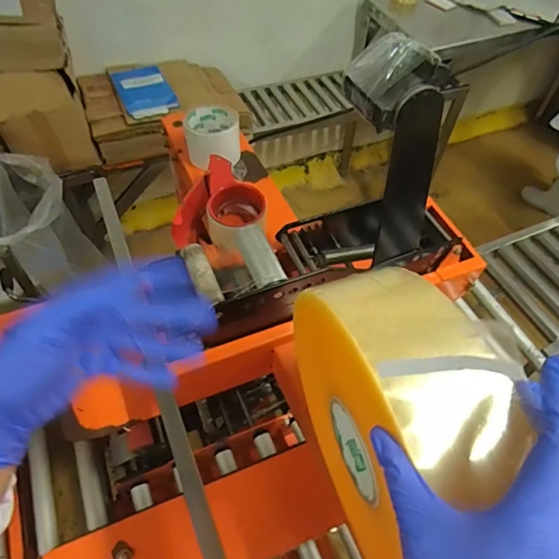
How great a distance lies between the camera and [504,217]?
2.073 m

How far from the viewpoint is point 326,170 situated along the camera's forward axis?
2.462 meters

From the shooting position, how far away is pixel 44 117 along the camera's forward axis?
1333mm

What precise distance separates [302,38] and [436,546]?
2175 mm

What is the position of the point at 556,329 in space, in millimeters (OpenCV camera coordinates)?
(602, 107, 984)

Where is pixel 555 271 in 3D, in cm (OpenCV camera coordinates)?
(66.9, -2.1, 109.6)

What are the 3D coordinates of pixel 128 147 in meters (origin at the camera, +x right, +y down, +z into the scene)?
(-0.521, -0.454, 1.565)

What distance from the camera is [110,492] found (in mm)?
798

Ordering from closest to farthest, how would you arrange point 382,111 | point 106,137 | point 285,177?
point 382,111 < point 106,137 < point 285,177

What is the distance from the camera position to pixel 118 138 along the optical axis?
4.984 feet

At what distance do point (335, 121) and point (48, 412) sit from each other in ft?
6.957

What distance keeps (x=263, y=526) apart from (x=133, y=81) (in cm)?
150.0

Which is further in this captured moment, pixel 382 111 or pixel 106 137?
pixel 106 137

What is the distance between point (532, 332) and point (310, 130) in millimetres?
1538

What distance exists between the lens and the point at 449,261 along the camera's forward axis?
2.062 feet

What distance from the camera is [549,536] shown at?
19.2cm

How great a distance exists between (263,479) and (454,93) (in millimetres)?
1837

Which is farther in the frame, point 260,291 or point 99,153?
point 99,153

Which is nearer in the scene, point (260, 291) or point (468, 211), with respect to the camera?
point (260, 291)

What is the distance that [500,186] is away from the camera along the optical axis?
7.915 ft

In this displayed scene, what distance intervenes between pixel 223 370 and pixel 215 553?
0.628ft

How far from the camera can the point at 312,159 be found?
7.915ft

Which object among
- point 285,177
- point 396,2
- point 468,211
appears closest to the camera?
point 396,2
